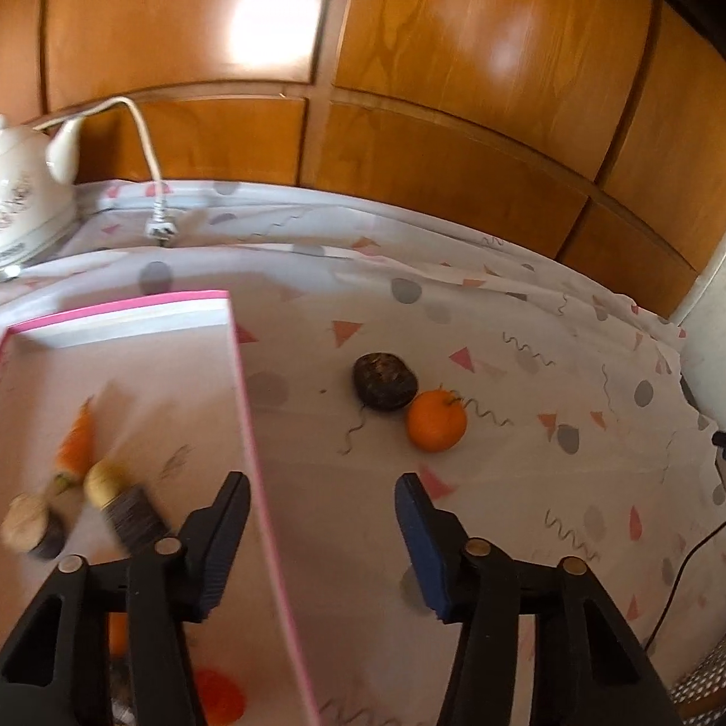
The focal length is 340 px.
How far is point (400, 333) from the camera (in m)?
0.274
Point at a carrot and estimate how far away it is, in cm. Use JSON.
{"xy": [73, 454], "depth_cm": 14.7}
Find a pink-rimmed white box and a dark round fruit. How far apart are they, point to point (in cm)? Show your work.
Pink-rimmed white box: pixel (157, 361), depth ≈ 21.2 cm
Dark round fruit: pixel (384, 381), depth ≈ 21.4 cm
Offset across the image ≈ 15.0 cm
Depth offset = 21.4 − 21.2 = 0.2 cm
Total distance = √(offset across the image² + depth offset²) = √(15.0² + 0.2²) = 15.0 cm
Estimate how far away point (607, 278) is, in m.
0.398
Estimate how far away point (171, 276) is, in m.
0.250
